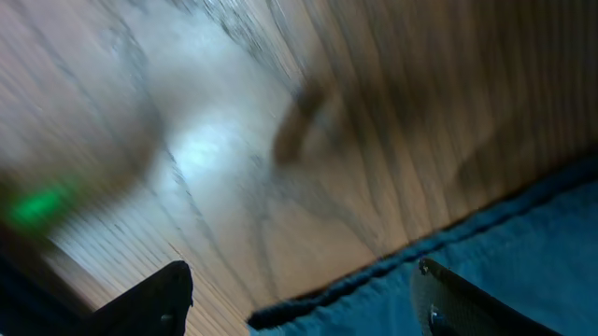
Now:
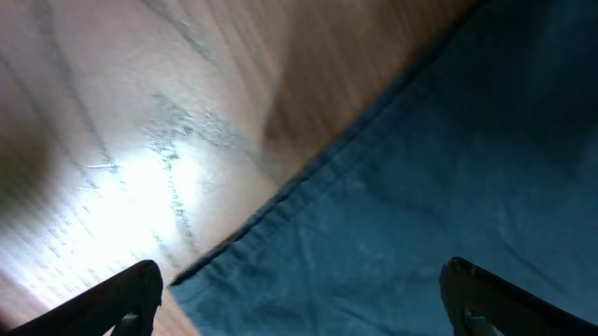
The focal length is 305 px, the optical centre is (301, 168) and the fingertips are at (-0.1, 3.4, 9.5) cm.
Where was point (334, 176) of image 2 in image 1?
[446, 263]
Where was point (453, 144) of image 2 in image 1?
out of view
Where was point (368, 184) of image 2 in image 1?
[485, 275]
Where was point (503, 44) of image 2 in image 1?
out of view
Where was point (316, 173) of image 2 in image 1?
[425, 255]
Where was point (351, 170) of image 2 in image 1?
[469, 261]
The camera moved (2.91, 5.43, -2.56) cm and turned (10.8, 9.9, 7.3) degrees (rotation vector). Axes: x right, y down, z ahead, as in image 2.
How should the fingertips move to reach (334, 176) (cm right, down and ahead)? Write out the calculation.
Match in image 1: (446, 263)
Lens distortion: small
Corrected for the turn = (446, 263) rotated by (-10.8, -9.9, -7.3) degrees = (408, 305)
Shift in y = 305 - 176 = 129 px
Pixels from centre = 305 - 168 = 137 px
Depth = (focal length * move down - pixels from centre * move ahead) / shift = (305 * 5.43 - 137 * (-2.56)) / 129 = (1656.15 - (-350.72)) / 129 = 2006.87 / 129 = 15.6 cm
Right of the camera = (x - centre x) * depth / focal length = (334 - 301) * 15.6 / 305 = 1.7 cm
Down from the camera = (y - centre y) * depth / focal length = (176 - 168) * 15.6 / 305 = 0.4 cm
Offset = (right, down, depth) - fingertips = (1.7, 0.4, 15.6) - (-0.1, 3.4, 9.5) = (1.8, -3.0, 6.1) cm
Between the fingers? no
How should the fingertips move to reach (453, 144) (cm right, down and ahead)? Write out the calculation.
Match in image 1: out of view, so can't triangulate
Estimated depth: about 15.5 cm
Right of the camera = (x - centre x) * depth / focal length = (453 - 301) * 15.5 / 305 = 7.7 cm
Down from the camera = (y - centre y) * depth / focal length = (144 - 168) * 15.5 / 305 = -1.2 cm
Offset = (right, down, depth) - fingertips = (7.7, -1.2, 15.5) - (-0.1, 3.4, 9.5) = (7.8, -4.6, 6.0) cm
Between the fingers? no
